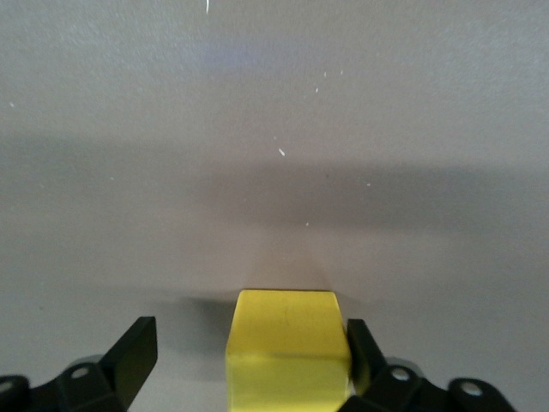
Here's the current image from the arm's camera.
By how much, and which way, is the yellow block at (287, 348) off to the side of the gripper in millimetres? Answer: right: 15
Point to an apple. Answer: apple not found
